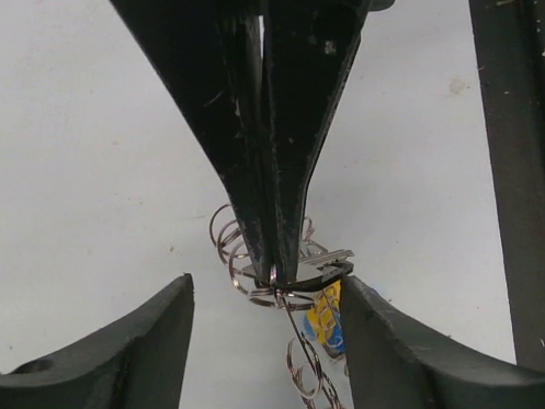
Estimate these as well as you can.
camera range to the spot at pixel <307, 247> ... 0.313 m.
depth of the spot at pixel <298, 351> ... 0.288 m.
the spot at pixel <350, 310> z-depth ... 0.132 m.
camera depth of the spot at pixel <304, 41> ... 0.078 m.
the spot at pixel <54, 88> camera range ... 0.473 m.
